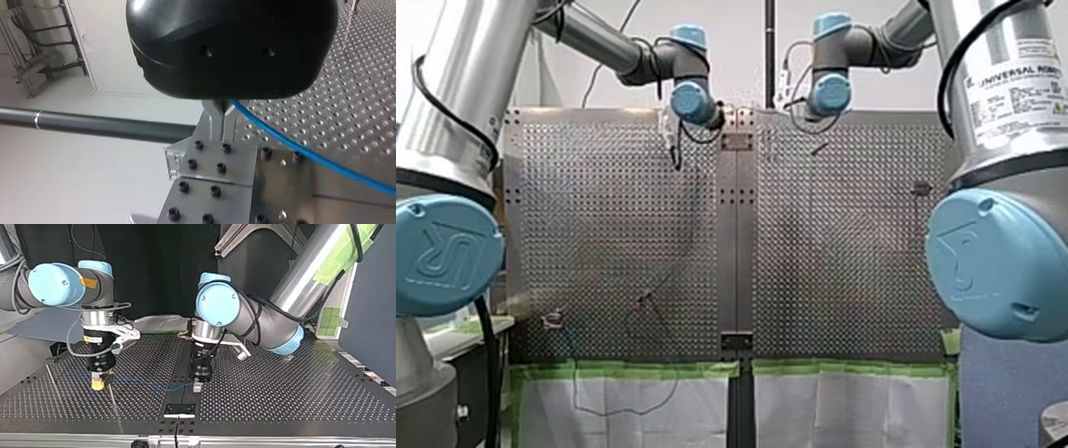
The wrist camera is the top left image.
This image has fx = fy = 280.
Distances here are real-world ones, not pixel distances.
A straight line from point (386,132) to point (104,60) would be 158 cm long.
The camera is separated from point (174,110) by 158 cm.
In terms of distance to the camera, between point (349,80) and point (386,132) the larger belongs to point (349,80).
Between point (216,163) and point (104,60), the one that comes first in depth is point (216,163).
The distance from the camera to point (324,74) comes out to 43 cm.
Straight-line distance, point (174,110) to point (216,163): 130 cm.
